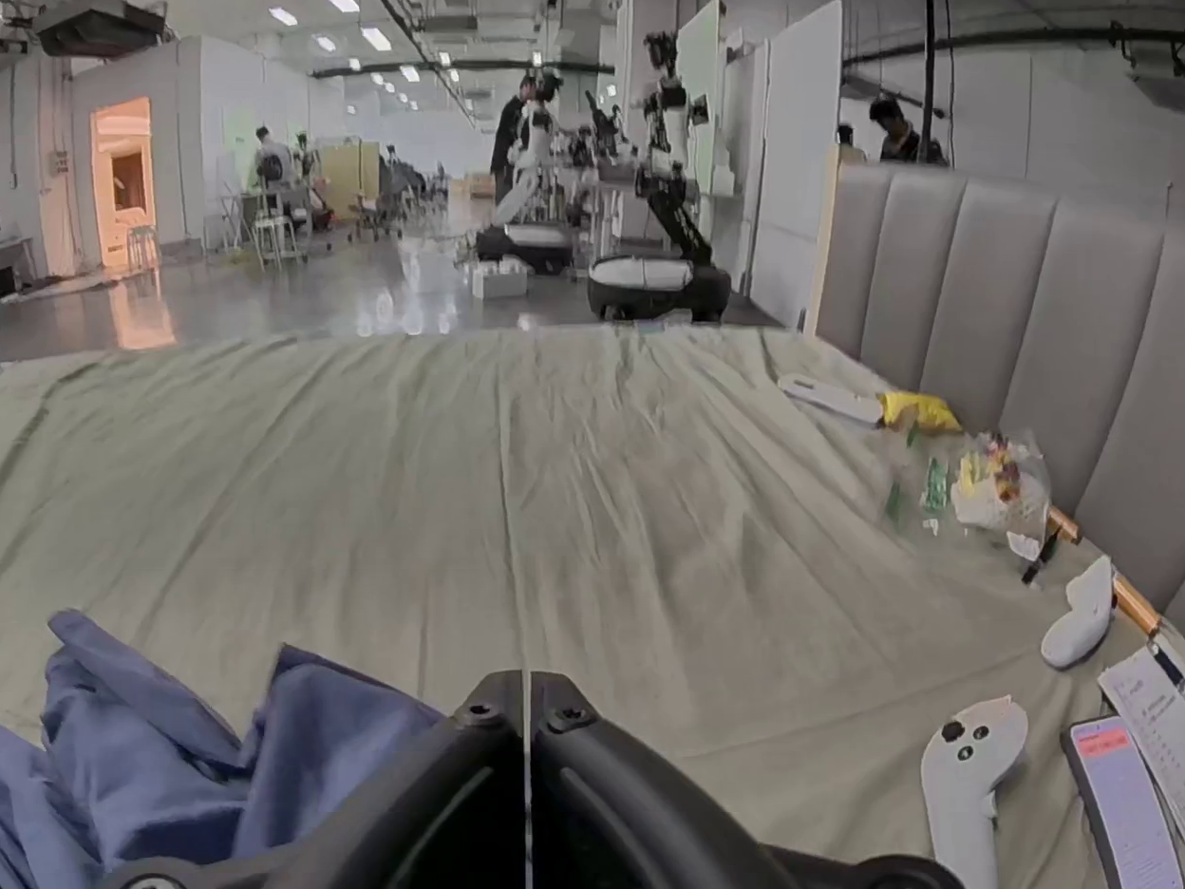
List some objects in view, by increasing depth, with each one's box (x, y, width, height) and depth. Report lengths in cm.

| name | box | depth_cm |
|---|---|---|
| clear plastic snack bag | [884, 418, 78, 121] | 43.8 |
| yellow packet | [881, 391, 80, 41] | 56.4 |
| white stool | [252, 213, 51, 57] | 454.3 |
| white stool | [126, 225, 34, 47] | 510.9 |

